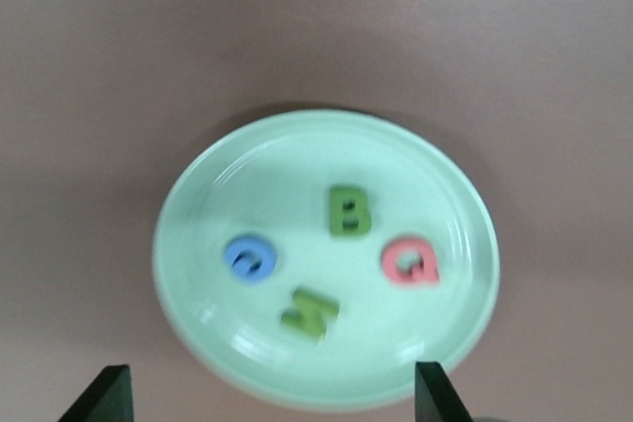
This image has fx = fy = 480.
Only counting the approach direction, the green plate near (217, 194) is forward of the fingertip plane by 0.131 meters.
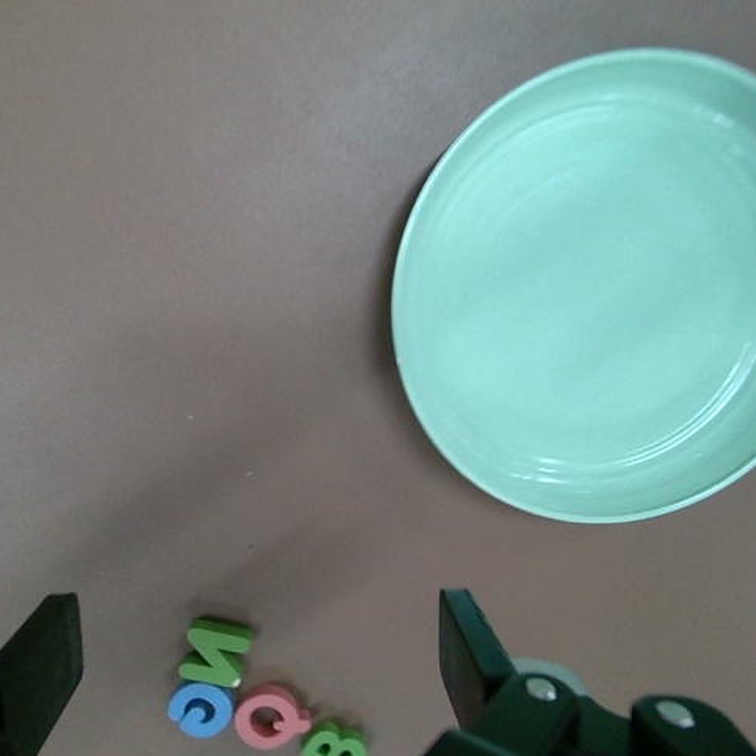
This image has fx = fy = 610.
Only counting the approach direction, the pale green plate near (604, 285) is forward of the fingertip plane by 0.123 meters.
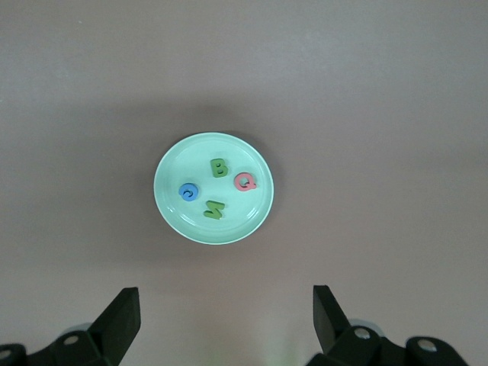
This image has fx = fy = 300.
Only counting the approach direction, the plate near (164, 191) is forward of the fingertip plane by 0.344 meters.
